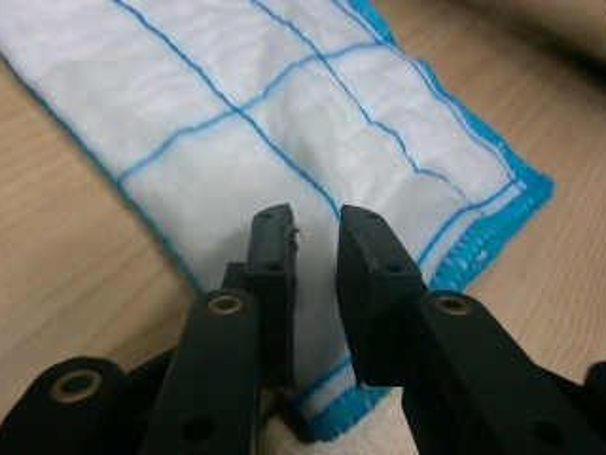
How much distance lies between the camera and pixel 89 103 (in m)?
0.121

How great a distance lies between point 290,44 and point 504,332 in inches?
5.28

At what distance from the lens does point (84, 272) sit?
0.319 feet

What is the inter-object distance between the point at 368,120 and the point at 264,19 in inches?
2.53

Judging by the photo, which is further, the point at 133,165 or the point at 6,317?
the point at 133,165

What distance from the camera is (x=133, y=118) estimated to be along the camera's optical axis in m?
0.123

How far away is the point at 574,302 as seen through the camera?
5.60 inches

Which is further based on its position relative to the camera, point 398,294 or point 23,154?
point 23,154

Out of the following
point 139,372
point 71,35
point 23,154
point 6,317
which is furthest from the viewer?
point 71,35

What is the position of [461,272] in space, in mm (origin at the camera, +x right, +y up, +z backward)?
(43, -12, -114)

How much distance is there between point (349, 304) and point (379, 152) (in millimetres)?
72

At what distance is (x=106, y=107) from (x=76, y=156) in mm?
20

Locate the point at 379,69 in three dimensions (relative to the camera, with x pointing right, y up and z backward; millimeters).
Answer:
(30, 63, -166)

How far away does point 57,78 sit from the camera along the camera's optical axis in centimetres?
12.2

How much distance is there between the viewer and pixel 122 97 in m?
0.125

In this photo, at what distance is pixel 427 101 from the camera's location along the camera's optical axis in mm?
165

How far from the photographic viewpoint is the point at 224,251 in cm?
10.9
